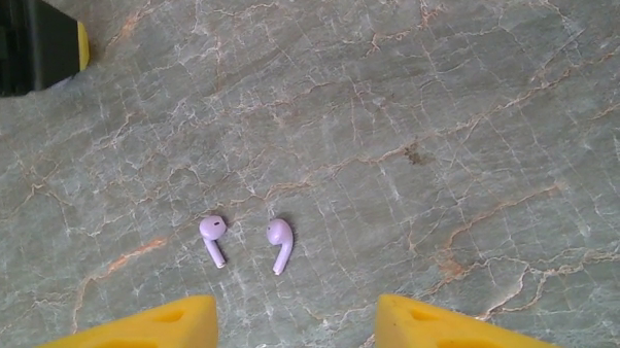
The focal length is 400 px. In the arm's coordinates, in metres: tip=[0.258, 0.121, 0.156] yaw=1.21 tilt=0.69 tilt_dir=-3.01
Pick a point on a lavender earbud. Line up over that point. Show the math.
Lavender earbud: at (280, 234)
Where the gripper would land: (389, 258)
Offset right in the picture ≈ -0.062 m
Offset up in the picture ≈ 0.013 m
Picture right, in the arm's axes = (cos(yaw), sin(yaw)) = (cos(1.21), sin(1.21)) = (0.353, 0.936)
Picture up, in the arm's axes = (-sin(yaw), cos(yaw)) = (-0.936, 0.353)
Move = offset right × picture right + offset up × picture up = -0.062 × (0.353, 0.936) + 0.013 × (-0.936, 0.353) = (-0.034, -0.053) m
Target = tip + move = (0.258, 0.121) + (-0.034, -0.053) = (0.224, 0.068) m
Distance to move = √((-0.034)² + (-0.053)²) = 0.063 m
Lined up before moving (within 0.02 m)? 0.063 ≥ 0.02, so no
